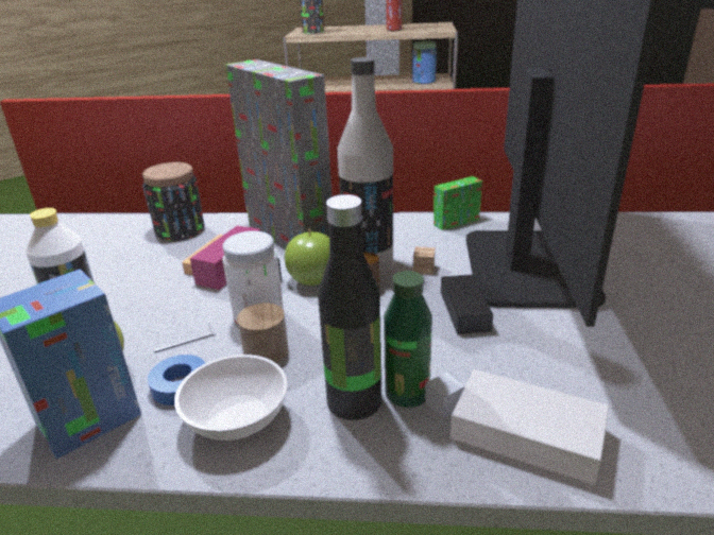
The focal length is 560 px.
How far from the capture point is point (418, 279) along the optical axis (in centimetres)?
54.4

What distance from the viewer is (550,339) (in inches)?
27.16

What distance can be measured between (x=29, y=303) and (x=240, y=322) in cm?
21.8

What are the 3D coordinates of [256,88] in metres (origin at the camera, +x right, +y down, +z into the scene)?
(-0.146, -0.259, 0.818)

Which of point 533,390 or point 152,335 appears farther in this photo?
point 152,335

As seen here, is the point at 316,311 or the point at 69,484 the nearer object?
the point at 69,484

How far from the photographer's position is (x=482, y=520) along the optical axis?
49.9cm

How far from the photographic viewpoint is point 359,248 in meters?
0.508

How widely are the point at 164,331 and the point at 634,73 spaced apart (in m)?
0.600

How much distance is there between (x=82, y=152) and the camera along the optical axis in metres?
1.254

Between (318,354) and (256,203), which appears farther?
(256,203)

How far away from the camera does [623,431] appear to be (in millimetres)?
557

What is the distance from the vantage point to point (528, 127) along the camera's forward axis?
2.343 feet

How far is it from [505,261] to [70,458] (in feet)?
2.003

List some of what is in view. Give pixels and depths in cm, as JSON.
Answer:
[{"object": "cube", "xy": [443, 394], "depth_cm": 57.1}, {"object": "jar", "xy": [252, 271], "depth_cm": 68.1}, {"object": "cylinder", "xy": [264, 331], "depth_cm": 64.3}, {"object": "monitor", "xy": [566, 151], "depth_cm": 62.8}]

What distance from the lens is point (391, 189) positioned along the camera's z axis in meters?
0.789

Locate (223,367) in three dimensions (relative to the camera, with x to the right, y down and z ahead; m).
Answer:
(-0.146, 0.110, 0.619)

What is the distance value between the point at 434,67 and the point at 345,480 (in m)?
1.695
